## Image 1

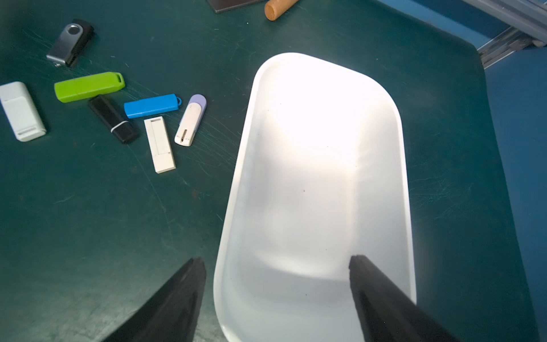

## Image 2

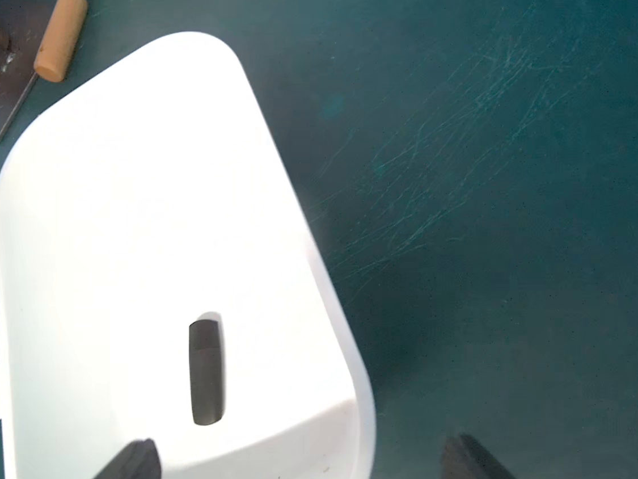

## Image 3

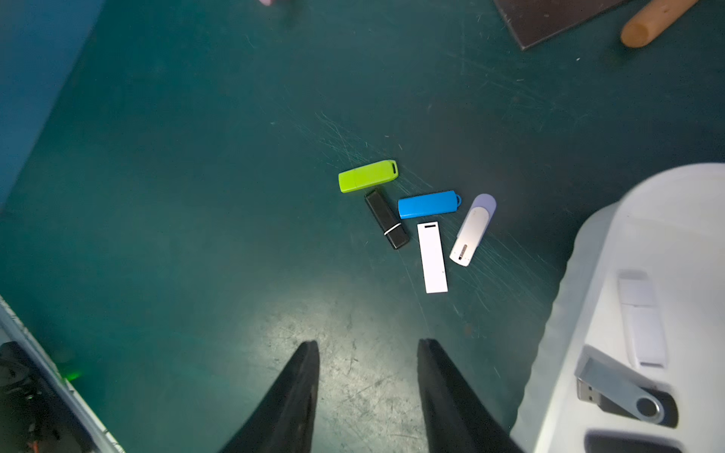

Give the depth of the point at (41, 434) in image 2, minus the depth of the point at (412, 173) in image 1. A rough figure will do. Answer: -115 millimeters
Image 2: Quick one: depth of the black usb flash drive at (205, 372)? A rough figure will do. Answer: 214 millimeters
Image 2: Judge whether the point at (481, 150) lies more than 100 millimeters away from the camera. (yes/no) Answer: yes
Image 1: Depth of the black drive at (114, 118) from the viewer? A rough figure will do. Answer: 204 millimeters
